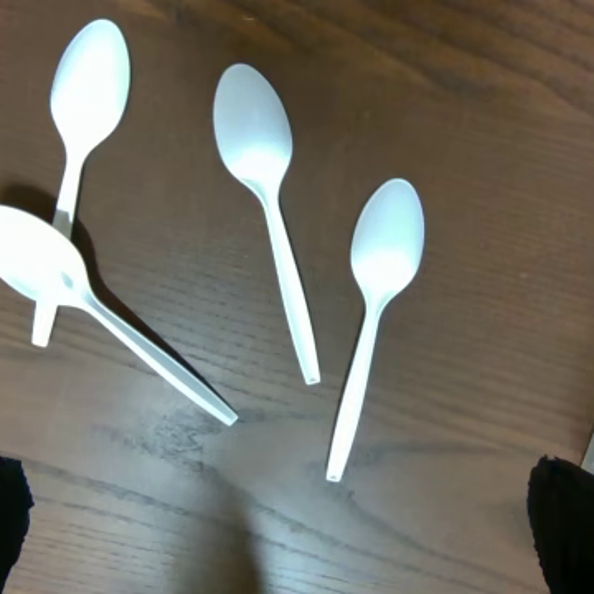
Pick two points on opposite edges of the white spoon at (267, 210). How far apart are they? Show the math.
True span ≈ 15.2 cm
Opposite edges: (239, 65), (297, 356)
Span in the image = √((297 − 239)² + (356 − 65)²) = 297 px
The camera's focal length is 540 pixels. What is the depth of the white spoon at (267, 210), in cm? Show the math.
Depth = focal length × true span ÷ span in the image = 540 × 15.2 ÷ 297 = 27.6 cm
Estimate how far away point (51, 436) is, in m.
0.297
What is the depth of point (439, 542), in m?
0.312
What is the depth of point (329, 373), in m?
0.293
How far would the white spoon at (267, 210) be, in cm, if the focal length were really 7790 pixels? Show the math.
Depth = focal length × true span ÷ span in the image = 7790 × 15.2 ÷ 297 = 398.7 cm
